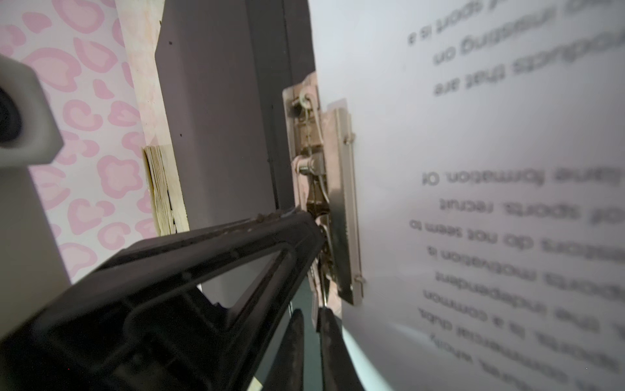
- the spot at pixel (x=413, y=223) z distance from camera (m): 0.06
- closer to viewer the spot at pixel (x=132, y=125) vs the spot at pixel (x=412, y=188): spot at pixel (x=412, y=188)
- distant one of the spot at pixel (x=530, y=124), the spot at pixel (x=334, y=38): spot at pixel (x=334, y=38)
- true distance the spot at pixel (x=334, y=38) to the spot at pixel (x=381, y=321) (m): 0.09
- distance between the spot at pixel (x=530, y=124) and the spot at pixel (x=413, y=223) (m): 0.03
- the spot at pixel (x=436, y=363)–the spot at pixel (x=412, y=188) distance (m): 0.05
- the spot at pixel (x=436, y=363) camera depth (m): 0.07
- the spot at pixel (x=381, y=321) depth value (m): 0.08
